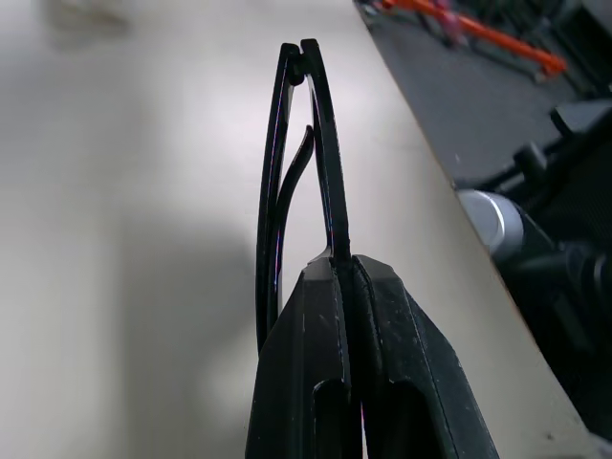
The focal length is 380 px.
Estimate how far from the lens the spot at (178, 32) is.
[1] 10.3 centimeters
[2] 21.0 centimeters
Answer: [2] 21.0 centimeters
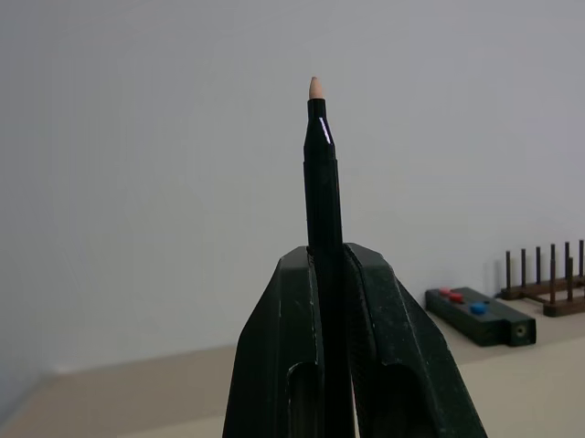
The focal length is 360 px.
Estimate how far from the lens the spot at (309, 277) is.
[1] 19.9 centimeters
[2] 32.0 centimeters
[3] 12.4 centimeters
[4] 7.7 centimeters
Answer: [4] 7.7 centimeters
